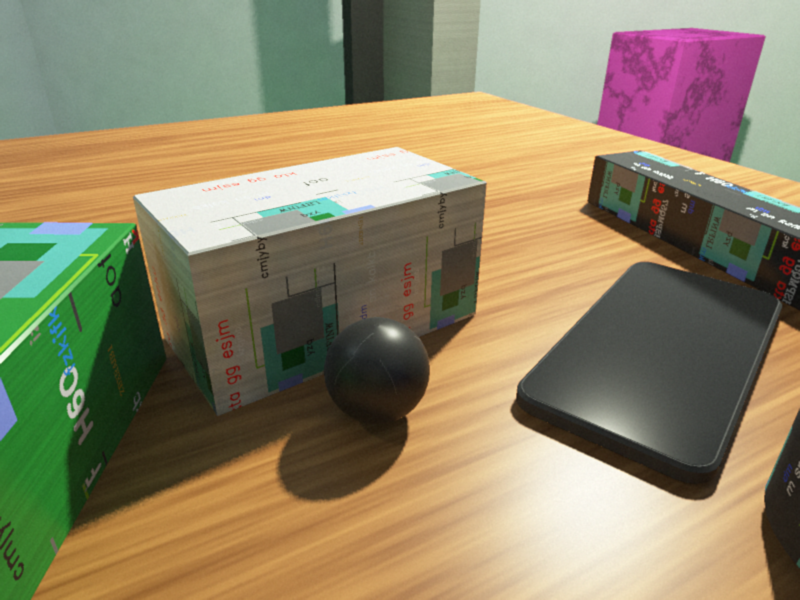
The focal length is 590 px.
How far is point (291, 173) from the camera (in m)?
0.269
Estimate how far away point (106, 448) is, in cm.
20.5
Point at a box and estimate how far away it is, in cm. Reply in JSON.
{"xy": [307, 264], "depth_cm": 22.4}
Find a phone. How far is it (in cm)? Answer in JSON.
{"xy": [656, 369], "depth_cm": 24.5}
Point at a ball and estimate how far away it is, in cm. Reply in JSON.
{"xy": [377, 370], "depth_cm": 20.3}
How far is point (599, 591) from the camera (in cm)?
16.6
